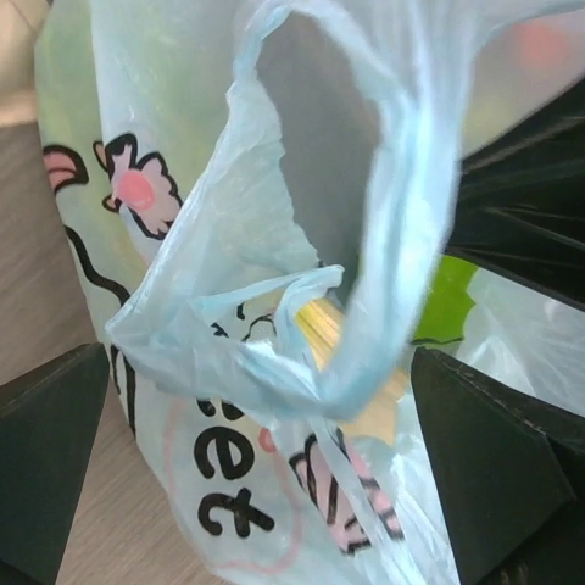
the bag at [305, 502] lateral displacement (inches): right: 0.6
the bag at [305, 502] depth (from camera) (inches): 7.4
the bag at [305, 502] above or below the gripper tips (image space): below
